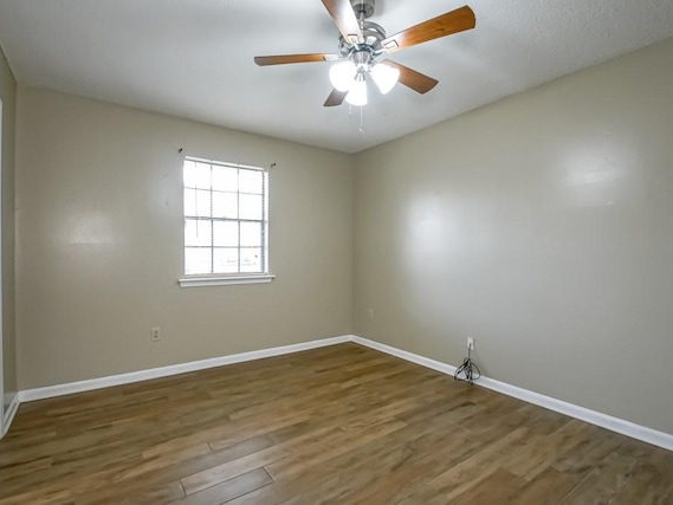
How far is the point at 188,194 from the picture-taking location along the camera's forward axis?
3559 mm

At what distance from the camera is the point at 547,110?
2.73 meters

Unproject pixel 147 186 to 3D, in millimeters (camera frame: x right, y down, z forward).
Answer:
(-1780, -624, 3289)

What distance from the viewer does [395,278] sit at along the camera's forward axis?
161 inches

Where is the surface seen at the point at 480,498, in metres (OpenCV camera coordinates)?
(0.71, 1.21, 1.71)

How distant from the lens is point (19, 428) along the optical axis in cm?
235

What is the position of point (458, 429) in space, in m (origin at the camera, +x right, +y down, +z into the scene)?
(0.83, 1.21, 2.37)

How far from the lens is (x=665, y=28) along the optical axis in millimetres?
2058

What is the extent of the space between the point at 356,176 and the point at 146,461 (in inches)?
147

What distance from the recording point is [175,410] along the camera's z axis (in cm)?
264

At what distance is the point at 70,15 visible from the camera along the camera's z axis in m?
1.98

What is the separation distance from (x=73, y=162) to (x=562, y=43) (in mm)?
3778

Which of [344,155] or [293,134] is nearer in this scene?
[293,134]

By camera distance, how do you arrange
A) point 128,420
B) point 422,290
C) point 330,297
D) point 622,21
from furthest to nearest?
point 330,297, point 422,290, point 128,420, point 622,21

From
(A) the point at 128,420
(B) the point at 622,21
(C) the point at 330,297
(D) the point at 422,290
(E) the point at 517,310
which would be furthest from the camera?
(C) the point at 330,297

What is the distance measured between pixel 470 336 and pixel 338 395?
4.44 ft

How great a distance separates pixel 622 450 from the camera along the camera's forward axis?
2135 millimetres

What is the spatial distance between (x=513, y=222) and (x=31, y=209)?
396cm

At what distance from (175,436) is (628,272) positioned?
3193 mm

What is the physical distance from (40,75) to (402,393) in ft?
12.4

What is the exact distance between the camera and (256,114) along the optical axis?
10.9 feet

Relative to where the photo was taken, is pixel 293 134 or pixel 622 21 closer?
pixel 622 21

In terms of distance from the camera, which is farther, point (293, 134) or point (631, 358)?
point (293, 134)
